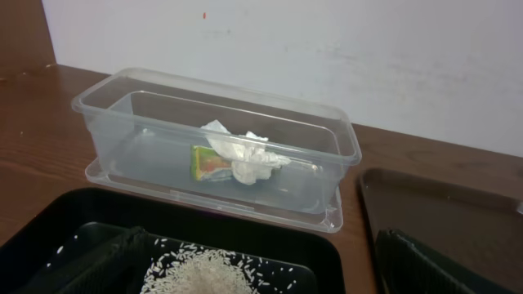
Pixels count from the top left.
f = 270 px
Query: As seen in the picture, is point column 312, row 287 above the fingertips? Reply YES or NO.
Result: NO.
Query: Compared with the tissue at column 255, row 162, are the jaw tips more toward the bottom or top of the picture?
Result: The jaw tips are closer to the bottom edge than the tissue at column 255, row 162.
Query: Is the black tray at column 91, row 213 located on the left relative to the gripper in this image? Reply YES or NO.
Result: YES
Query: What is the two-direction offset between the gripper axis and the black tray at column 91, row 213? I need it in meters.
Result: It's 0.178 meters left and 0.111 meters down in the gripper's frame.
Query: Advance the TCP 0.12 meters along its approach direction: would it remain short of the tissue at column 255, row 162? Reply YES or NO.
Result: YES
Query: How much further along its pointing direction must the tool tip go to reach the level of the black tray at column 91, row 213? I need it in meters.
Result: Around 0.145 meters forward.
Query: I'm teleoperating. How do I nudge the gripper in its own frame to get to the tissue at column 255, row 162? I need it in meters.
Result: In the end effector's own frame, reaching the tissue at column 255, row 162 takes a move of 0.009 meters left, 0.074 meters down and 0.190 meters forward.
